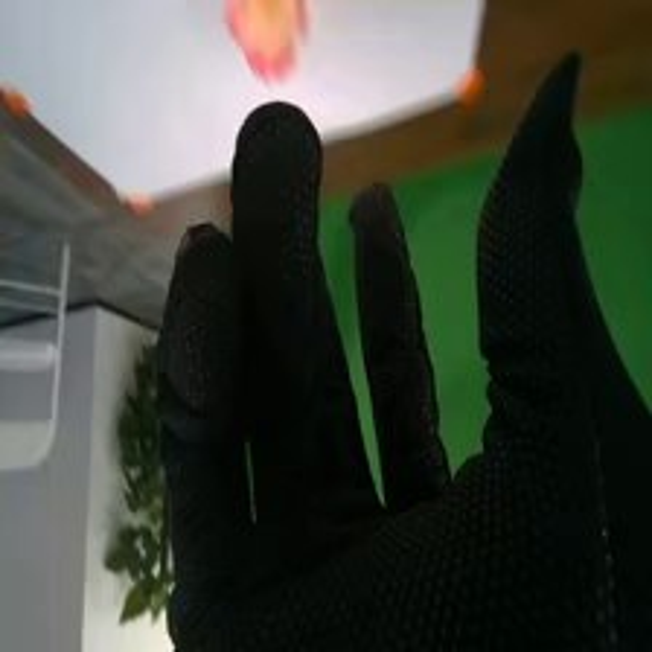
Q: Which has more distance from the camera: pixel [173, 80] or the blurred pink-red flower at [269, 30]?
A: pixel [173, 80]
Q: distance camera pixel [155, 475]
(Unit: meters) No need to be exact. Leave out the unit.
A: 2.8
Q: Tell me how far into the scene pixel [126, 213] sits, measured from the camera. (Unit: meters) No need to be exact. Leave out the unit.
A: 0.3
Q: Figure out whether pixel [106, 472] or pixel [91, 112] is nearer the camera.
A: pixel [91, 112]
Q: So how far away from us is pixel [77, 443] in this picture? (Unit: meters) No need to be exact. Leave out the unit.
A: 2.4
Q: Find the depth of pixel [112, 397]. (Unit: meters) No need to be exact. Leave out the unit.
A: 2.6
